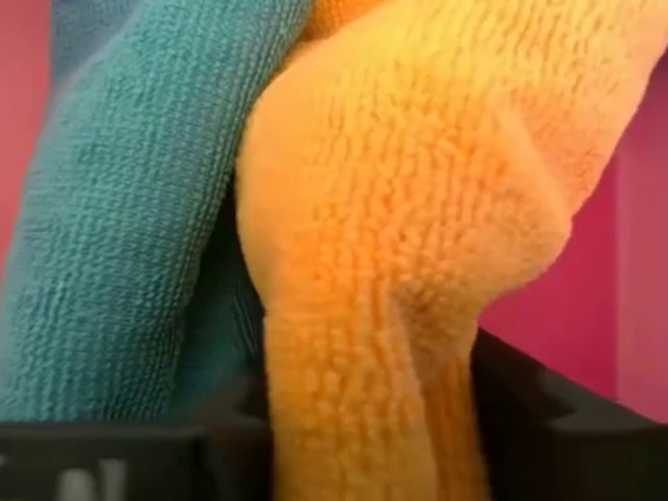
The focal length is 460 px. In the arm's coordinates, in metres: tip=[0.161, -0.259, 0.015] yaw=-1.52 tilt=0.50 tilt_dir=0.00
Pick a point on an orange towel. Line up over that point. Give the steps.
Orange towel: at (414, 237)
Where the gripper would land: (383, 330)
Error right in the image ≈ 0.000 m
Error up in the image ≈ 0.015 m
Image right, in the arm's axes = (cos(yaw), sin(yaw)) = (cos(-1.52), sin(-1.52)) = (0.051, -0.999)
Image up, in the arm's axes = (-sin(yaw), cos(yaw)) = (0.999, 0.051)
Move = error right × image right + error up × image up = 0.000 × (0.051, -0.999) + 0.015 × (0.999, 0.051) = (0.015, 0.001) m
New position = tip + move = (0.161, -0.259) + (0.015, 0.001) = (0.176, -0.258) m
Length of the move = √(0.015² + 0.001²) = 0.015 m
Lined up to begin with (within 0.02 m)? 0.015 < 0.02, so yes
